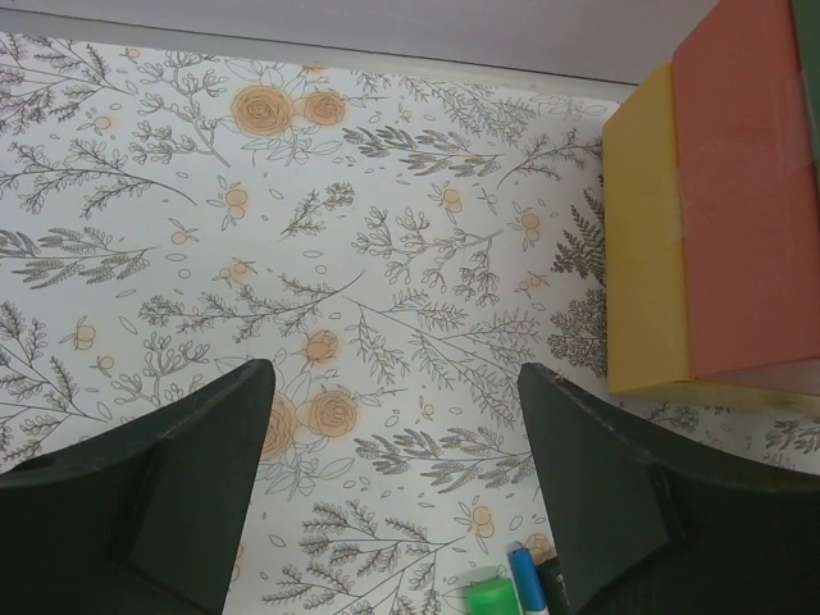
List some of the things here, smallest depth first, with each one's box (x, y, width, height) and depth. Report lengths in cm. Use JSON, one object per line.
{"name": "blue pen", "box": [509, 548, 38, 67], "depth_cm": 27.4}
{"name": "red and yellow box", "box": [603, 64, 217, 350], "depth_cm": 28.8}

